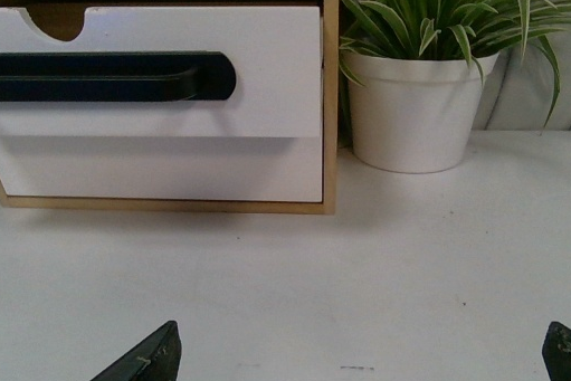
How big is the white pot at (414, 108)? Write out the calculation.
Real span ≈ 14.0 cm
Edge pixels: (351, 111), (472, 119)
Apparent span = √((472 - 351)² + (119 - 111)²) = 121 px
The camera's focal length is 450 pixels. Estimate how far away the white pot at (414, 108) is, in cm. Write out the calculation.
Distance = focal length × real span / apparent span = 450 × 14.0 / 121 = 52.1 cm
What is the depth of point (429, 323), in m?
0.315
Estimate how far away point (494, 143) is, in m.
0.612
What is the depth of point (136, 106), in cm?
28.5
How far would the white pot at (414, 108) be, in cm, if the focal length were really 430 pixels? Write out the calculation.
Distance = focal length × real span / apparent span = 430 × 14.0 / 121 = 49.8 cm
